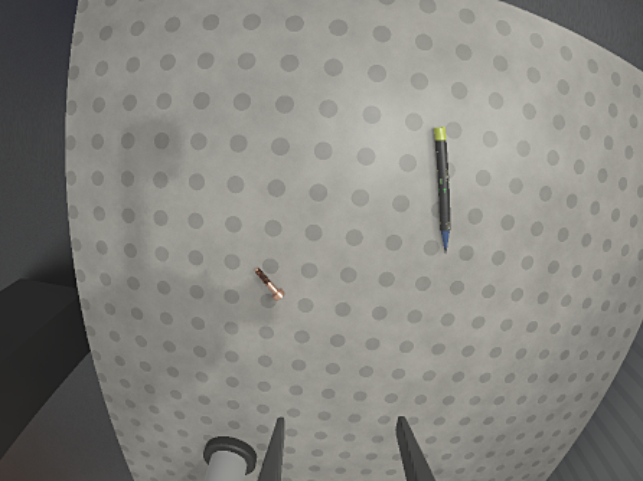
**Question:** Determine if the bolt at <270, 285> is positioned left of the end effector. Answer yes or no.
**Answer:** yes

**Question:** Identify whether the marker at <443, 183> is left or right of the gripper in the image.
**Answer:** right

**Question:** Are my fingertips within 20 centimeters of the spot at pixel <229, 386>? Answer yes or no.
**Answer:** no

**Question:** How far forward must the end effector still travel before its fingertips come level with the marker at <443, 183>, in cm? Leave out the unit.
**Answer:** 27.6

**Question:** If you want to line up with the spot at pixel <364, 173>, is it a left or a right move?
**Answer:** right

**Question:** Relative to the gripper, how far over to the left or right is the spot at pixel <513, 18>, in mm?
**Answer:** 214 to the right

